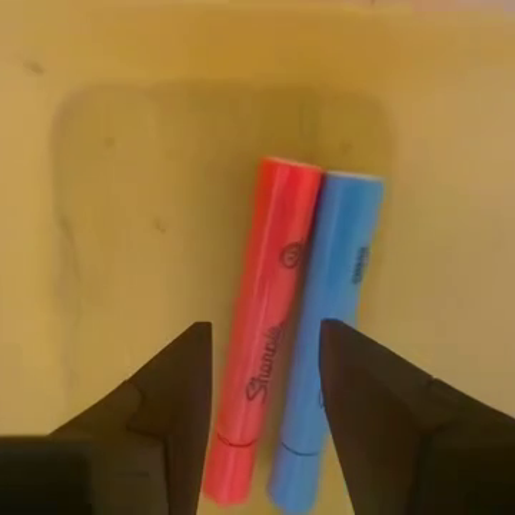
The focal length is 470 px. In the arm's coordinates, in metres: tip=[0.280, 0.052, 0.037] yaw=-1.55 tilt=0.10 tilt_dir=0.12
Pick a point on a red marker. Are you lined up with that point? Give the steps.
Red marker: at (262, 328)
Spot straight below the gripper: (261, 293)
Offset right in the picture ≈ 0.001 m
Offset up in the picture ≈ -0.011 m
Picture right, in the arm's axes = (cos(yaw), sin(yaw)) = (cos(-1.55), sin(-1.55)) = (0.021, -1.000)
Picture up, in the arm's axes = (-sin(yaw), cos(yaw)) = (1.000, 0.021)
Move = offset right · picture right + offset up · picture up = 0.001 · (0.021, -1.000) + (-0.011) · (1.000, 0.021) = (-0.011, -0.001) m
New position = tip + move = (0.280, 0.052) + (-0.011, -0.001) = (0.269, 0.051) m
Length of the move = √((-0.011)² + (-0.001)²) = 0.011 m
Lined up (within 0.02 m)? 0.011 < 0.02, so yes
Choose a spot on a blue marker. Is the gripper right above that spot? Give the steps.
Blue marker: at (334, 265)
Spot straight below the gripper: (261, 293)
Offset right in the picture ≈ 0.022 m
Offset up in the picture ≈ 0.008 m
Picture right, in the arm's axes = (cos(yaw), sin(yaw)) = (cos(-1.55), sin(-1.55)) = (0.021, -1.000)
Picture up, in the arm's axes = (-sin(yaw), cos(yaw)) = (1.000, 0.021)
Move = offset right · picture right + offset up · picture up = 0.022 · (0.021, -1.000) + 0.008 · (1.000, 0.021) = (0.008, -0.022) m
New position = tip + move = (0.280, 0.052) + (0.008, -0.022) = (0.288, 0.030) m
Length of the move = √(0.008² + (-0.022)²) = 0.023 m
Lined up (within 0.02 m)? 0.023 ≥ 0.02, so no
